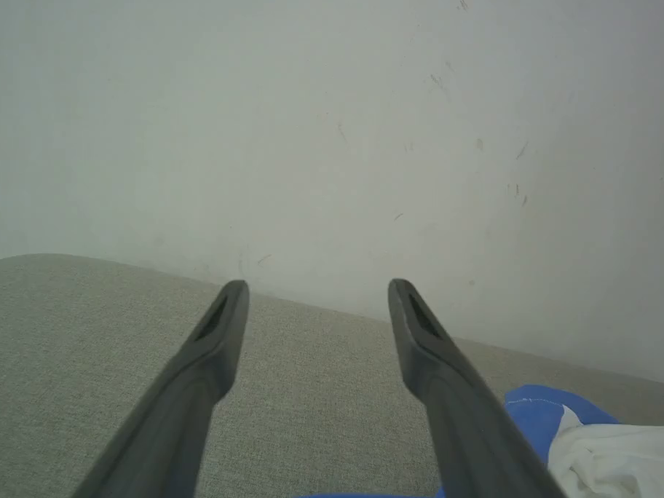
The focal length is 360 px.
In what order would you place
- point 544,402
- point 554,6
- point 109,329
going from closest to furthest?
1. point 544,402
2. point 109,329
3. point 554,6

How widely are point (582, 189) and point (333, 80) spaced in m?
0.40

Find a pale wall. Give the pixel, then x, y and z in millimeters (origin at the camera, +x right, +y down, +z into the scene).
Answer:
[334, 132], at (3, -168, 511)

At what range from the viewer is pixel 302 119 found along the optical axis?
506mm

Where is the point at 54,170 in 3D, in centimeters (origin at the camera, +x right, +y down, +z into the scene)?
(-43.8, -12.3, 54.9)

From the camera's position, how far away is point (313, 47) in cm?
47.0

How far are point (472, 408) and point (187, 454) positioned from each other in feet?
0.17

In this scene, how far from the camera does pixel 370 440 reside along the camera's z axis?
28.4 cm

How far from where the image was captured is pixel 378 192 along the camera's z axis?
0.54 m

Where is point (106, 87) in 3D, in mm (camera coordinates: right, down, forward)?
(-325, -232, 500)

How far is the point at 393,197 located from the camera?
544 millimetres

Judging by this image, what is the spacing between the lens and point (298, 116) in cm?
50.6

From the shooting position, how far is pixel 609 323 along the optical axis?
0.61 meters

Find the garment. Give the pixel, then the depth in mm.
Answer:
(632,458), 256 mm

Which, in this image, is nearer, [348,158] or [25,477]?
[25,477]

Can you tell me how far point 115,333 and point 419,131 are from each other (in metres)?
0.44

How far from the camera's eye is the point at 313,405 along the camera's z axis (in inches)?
11.96

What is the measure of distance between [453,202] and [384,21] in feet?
0.88
